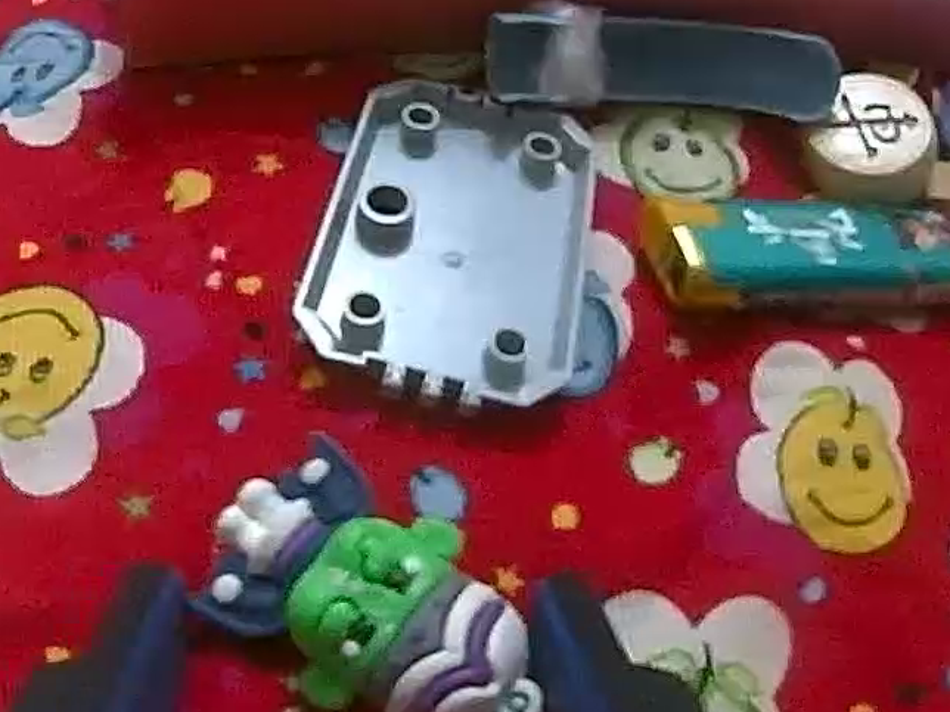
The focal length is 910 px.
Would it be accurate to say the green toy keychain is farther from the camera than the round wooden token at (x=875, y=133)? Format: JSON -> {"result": "no"}
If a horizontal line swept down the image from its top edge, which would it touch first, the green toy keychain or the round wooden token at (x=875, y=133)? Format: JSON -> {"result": "the round wooden token"}
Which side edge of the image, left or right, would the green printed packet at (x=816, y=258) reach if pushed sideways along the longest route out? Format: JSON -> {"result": "left"}
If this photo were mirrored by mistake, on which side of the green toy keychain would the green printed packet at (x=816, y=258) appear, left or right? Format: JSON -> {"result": "left"}
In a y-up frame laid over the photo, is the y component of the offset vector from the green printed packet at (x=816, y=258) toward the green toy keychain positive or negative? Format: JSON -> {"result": "negative"}
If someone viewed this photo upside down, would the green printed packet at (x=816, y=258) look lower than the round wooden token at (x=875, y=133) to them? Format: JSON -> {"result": "no"}
